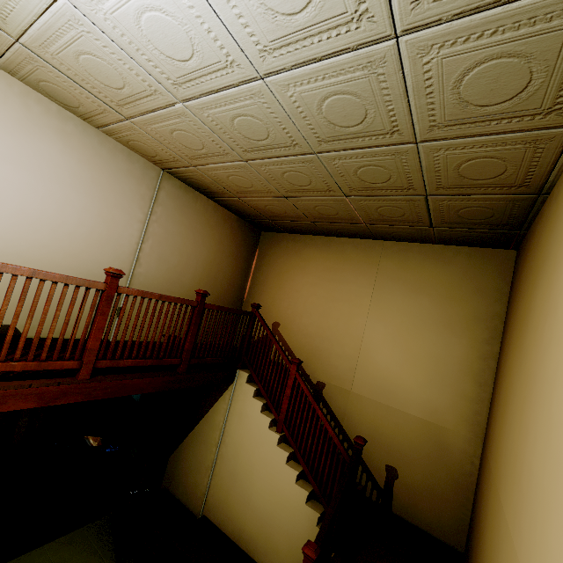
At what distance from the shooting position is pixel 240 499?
13.2ft

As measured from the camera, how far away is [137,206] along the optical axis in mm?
4297

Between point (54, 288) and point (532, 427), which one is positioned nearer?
point (532, 427)

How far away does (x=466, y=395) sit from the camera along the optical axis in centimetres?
414

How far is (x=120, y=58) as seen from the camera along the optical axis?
92.5 inches

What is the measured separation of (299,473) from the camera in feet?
12.3

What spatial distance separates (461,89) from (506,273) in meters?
3.39

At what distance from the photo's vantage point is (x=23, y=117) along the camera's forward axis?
3.12m

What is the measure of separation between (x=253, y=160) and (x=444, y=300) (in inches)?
143

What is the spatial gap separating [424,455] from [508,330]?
7.29 feet

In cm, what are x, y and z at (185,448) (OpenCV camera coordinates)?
(-162, 281, 474)

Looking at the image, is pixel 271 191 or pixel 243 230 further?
pixel 243 230

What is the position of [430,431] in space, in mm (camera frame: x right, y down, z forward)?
(2264, 2277, 4273)

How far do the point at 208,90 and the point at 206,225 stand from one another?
3.13 metres

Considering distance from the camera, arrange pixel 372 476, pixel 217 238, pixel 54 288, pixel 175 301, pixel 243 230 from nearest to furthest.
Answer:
pixel 54 288 < pixel 175 301 < pixel 372 476 < pixel 217 238 < pixel 243 230

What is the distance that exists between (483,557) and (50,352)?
4851 mm

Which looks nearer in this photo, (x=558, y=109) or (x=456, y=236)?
(x=558, y=109)

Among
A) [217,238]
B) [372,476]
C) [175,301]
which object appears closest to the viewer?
[175,301]

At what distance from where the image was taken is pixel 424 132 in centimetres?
232

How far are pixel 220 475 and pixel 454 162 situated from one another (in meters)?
5.06

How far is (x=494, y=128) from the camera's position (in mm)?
2109

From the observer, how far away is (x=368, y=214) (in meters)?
4.24

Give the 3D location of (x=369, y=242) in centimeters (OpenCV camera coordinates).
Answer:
(169, -75, 539)
